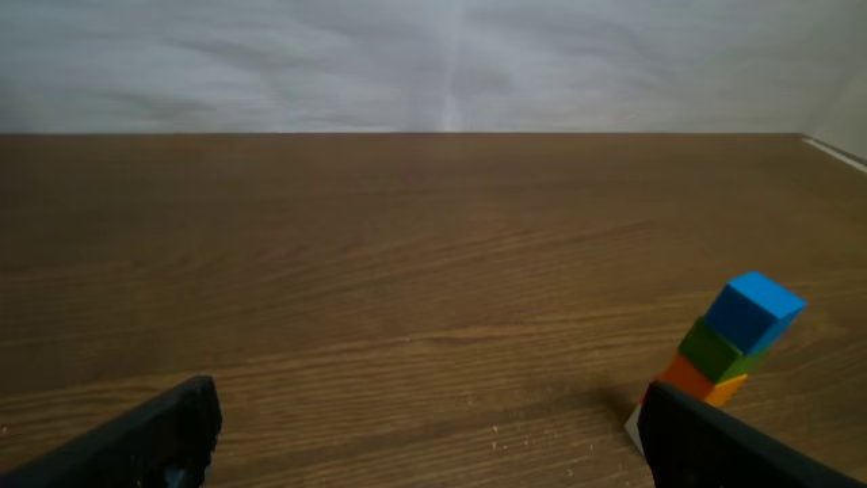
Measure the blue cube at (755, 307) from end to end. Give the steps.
Real span ≈ 3.6 cm
Edge pixels: (729, 341), (775, 283)
Span in the image = √((775 − 729)² + (341 − 283)²) = 74 px
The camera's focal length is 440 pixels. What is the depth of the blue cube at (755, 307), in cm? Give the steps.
Distance from the camera = focal length × real span / span in the image = 440 × 3.6 / 74 = 21.4 cm
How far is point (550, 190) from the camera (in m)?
0.56
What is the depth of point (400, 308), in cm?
35.6
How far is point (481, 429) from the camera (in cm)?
27.8
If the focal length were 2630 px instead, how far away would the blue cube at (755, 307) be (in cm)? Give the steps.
Distance from the camera = focal length × real span / span in the image = 2630 × 3.6 / 74 = 127.9 cm
